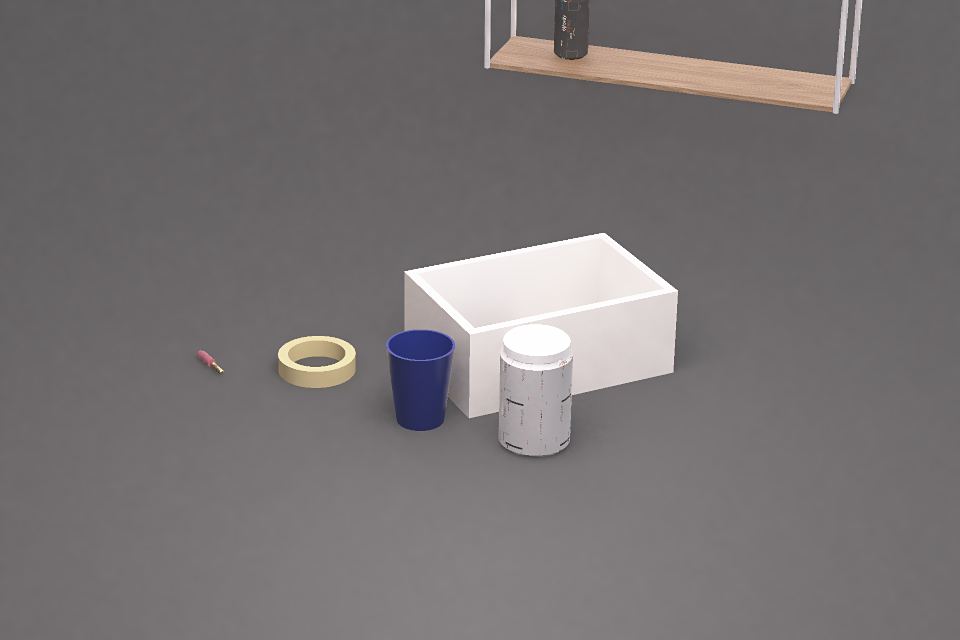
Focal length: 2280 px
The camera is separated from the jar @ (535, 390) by two hundred seventy-seven centimetres.
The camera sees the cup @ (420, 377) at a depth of two hundred eighty-three centimetres.
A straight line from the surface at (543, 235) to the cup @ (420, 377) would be sixty-three centimetres long.
